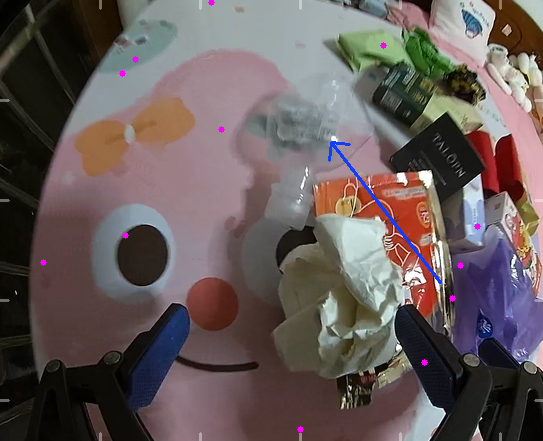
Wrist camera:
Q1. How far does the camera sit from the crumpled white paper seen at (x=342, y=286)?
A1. It's roughly 11.0 centimeters from the lens.

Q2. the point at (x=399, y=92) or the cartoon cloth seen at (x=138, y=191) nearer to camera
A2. The nearer one is the cartoon cloth seen at (x=138, y=191).

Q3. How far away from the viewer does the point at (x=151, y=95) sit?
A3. The depth is 18.9 centimeters.

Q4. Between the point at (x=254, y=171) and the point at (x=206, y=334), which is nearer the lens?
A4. The point at (x=206, y=334).

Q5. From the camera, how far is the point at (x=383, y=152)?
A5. Close to 20.8 centimeters.

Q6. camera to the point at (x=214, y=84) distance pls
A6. It's about 20.1 centimeters away.

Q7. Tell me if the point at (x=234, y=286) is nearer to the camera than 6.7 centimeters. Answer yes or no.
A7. no

